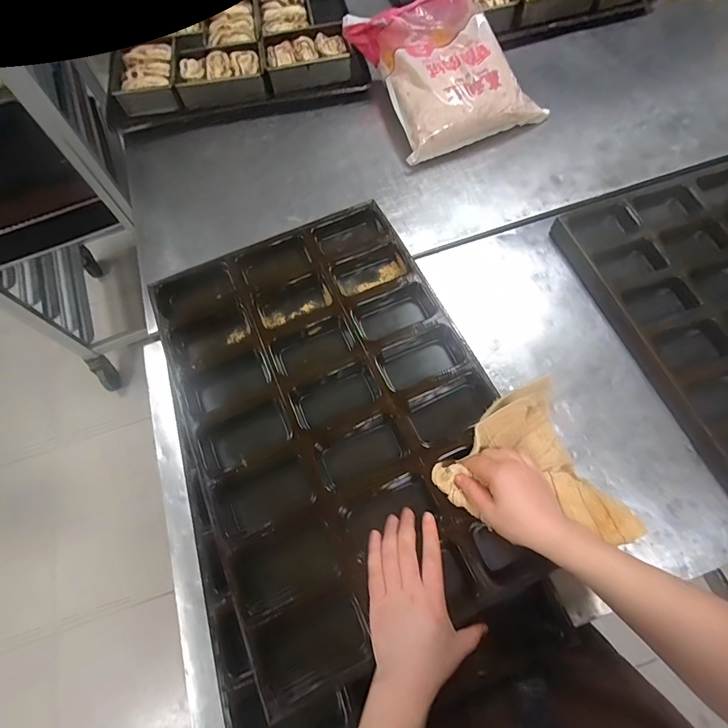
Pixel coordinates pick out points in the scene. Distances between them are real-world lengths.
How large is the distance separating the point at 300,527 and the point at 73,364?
1.361 metres

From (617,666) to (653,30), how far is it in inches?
53.12

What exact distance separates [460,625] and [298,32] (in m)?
1.172

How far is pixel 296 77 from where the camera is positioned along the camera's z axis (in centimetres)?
86.7

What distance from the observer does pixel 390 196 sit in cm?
77.4

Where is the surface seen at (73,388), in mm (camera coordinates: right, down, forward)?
(-1068, 89, 1451)

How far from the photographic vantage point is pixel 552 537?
381mm

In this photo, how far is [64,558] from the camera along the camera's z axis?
1429 millimetres

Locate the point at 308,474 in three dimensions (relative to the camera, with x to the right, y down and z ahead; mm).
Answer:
(-69, 138, 490)

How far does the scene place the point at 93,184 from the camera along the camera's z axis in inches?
35.88

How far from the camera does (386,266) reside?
25.48 inches

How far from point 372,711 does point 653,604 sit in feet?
0.851

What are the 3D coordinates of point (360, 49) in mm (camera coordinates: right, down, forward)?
(-8, -684, 860)

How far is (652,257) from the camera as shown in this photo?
67.8 centimetres

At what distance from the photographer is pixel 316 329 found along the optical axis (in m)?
0.599

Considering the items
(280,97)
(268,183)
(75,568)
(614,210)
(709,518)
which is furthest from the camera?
(75,568)

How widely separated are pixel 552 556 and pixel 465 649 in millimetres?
146

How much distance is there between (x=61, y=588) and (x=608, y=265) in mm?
1941

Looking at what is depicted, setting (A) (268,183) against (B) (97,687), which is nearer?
(A) (268,183)

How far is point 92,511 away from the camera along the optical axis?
5.014 ft

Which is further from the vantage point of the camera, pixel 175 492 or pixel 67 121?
pixel 67 121

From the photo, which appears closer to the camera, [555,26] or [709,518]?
[709,518]

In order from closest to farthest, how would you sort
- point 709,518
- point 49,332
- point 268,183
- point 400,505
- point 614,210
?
point 400,505
point 709,518
point 614,210
point 268,183
point 49,332
